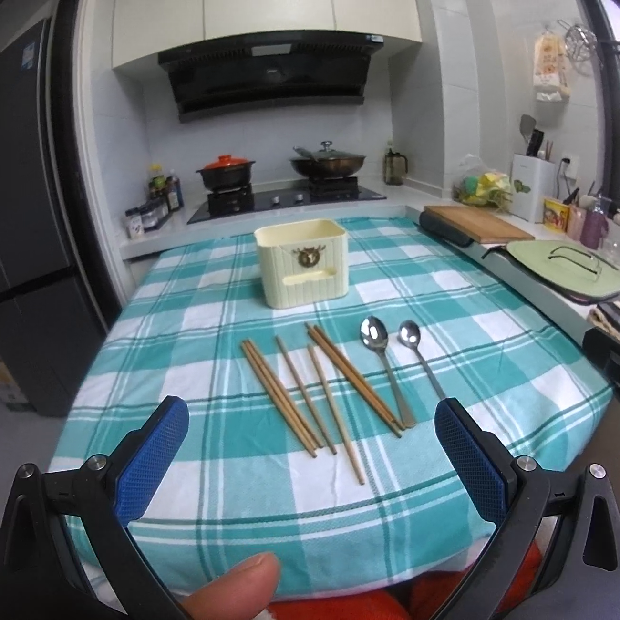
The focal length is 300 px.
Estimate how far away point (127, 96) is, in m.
0.80
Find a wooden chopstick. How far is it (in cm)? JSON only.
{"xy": [332, 403], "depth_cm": 34.6}
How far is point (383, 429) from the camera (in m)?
0.31
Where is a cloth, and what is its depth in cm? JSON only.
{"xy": [242, 489], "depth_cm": 25.6}
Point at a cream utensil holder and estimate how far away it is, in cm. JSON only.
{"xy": [303, 257], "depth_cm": 49.5}
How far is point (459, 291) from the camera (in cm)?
55.2
